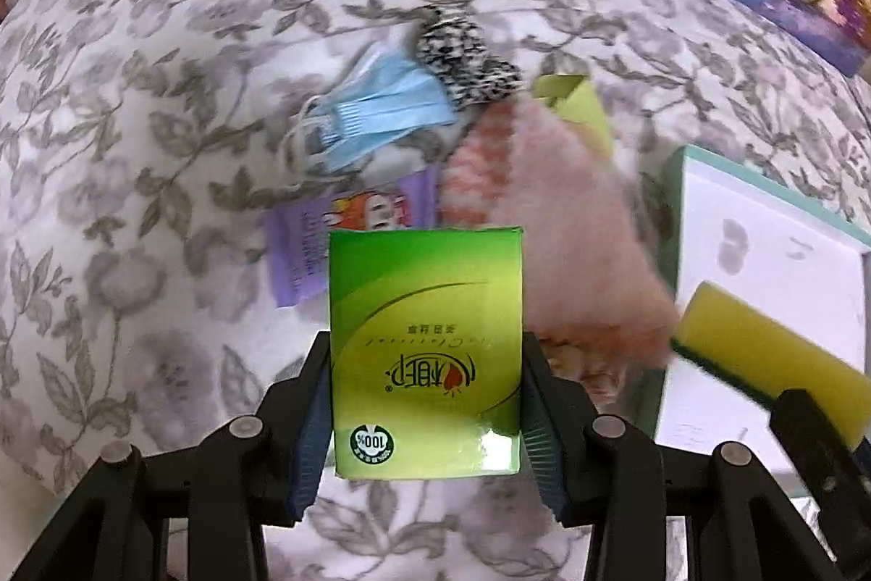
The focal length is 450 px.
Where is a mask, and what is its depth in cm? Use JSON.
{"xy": [389, 96], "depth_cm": 26.8}
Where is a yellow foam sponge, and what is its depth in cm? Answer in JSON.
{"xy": [755, 354], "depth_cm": 12.0}
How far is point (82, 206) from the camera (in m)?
0.260
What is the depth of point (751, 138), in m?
0.315
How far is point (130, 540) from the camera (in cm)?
4.6
